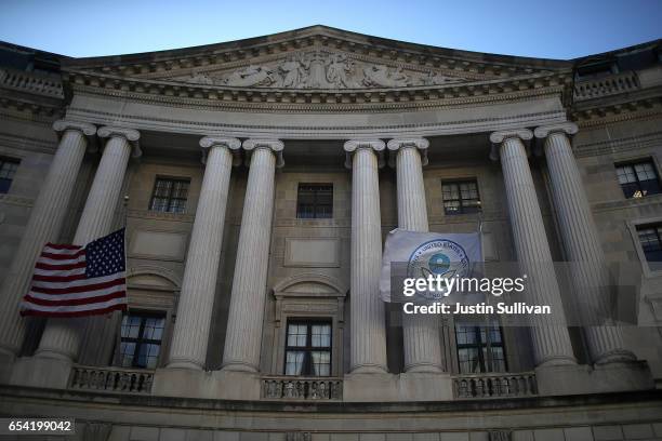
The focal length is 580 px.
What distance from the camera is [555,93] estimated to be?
79.3ft

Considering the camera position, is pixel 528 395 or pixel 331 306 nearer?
pixel 528 395

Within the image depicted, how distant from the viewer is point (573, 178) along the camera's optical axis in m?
21.8

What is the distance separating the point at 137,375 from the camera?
18.3m

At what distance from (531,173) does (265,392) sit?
46.5 ft

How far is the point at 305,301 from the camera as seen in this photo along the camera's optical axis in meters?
22.2

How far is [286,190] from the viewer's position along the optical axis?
83.8ft

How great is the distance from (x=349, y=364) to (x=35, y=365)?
33.0 feet

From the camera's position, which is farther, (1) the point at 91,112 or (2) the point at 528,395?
(1) the point at 91,112

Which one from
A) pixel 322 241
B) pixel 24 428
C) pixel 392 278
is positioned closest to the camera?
pixel 24 428

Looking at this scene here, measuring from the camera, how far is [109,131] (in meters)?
23.9

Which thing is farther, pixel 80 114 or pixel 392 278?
pixel 80 114

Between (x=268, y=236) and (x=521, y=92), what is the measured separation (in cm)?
1226

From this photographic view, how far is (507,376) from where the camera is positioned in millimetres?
17922

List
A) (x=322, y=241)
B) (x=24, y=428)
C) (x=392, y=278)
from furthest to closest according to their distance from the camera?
(x=322, y=241), (x=392, y=278), (x=24, y=428)

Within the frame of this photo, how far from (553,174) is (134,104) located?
694 inches

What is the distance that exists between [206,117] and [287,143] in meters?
3.69

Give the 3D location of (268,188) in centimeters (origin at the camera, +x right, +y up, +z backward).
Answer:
(-252, 129, -2334)

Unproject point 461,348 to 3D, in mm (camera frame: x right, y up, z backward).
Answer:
(4683, -4605, -20734)

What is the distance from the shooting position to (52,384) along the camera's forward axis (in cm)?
1750

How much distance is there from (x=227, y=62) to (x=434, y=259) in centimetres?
1397

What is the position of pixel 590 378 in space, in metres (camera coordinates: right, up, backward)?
(7.79, -4.77, -17.36)

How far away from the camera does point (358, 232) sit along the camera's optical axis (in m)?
21.7
